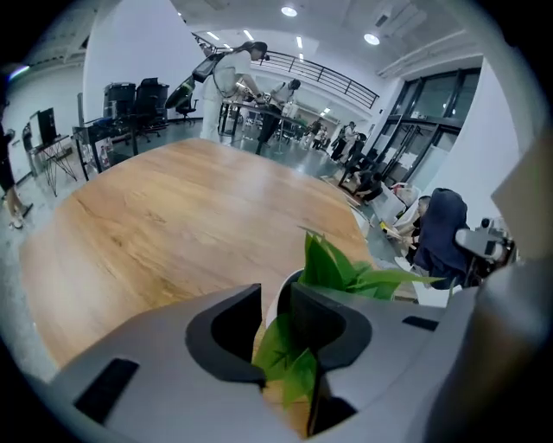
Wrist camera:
What distance is pixel [371, 124] from the camera at?
Answer:
Roughly 150.4 inches
Depth reading at pixel [170, 272]?
Answer:
Roughly 6.9 inches
Which sits in front relative to the camera, pixel [170, 168] or pixel [368, 222]?
Answer:
Pixel [170, 168]
the depth at pixel [185, 219]?
Answer:
Roughly 10.3 inches
